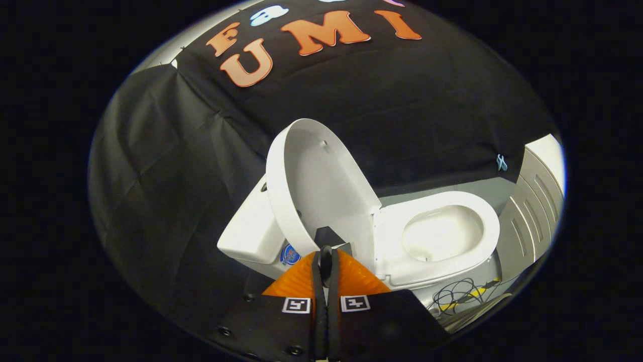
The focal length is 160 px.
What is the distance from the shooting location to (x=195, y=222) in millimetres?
704

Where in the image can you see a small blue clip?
[501,162]

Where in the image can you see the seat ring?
(482, 211)

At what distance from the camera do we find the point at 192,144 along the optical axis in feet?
2.27

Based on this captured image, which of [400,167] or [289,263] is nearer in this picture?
[289,263]

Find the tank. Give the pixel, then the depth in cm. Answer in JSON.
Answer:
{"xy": [251, 231], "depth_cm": 25.2}

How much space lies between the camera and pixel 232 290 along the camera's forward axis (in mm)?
778

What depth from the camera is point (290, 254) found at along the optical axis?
0.25 m

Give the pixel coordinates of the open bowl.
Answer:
(442, 234)

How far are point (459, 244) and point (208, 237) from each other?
121.1 centimetres

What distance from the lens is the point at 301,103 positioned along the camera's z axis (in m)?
0.81

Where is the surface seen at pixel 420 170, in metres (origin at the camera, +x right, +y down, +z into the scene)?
(0.664, -0.138, 1.024)

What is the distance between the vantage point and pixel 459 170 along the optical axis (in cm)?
93.3

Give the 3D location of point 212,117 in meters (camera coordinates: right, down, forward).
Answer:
(-0.742, -0.521, 0.788)

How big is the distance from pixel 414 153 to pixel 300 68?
35.43 inches

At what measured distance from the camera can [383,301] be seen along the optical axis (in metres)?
0.06

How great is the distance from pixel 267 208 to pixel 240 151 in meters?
0.91

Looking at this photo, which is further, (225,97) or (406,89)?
(225,97)

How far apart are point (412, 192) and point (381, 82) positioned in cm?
90.9

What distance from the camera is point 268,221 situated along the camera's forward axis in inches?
9.98

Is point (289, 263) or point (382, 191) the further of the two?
point (382, 191)
